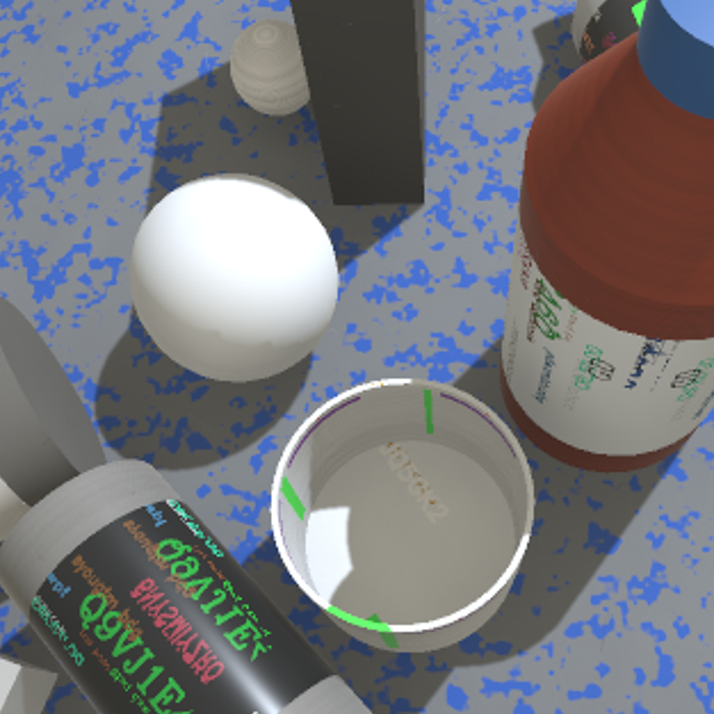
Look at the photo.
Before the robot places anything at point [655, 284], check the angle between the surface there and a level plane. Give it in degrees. 57°
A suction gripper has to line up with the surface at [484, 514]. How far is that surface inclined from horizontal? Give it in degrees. 0°
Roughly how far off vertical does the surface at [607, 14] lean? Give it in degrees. 38°
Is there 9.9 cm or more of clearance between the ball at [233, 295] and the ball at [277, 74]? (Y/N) N
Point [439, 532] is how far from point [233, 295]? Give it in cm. 8.3 cm
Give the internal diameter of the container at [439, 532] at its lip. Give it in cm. 5.8 cm
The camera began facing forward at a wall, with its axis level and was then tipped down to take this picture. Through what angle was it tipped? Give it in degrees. 63°
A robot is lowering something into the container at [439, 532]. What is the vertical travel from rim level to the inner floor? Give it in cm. 3.8 cm
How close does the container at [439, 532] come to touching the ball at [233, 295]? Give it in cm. 2.5 cm
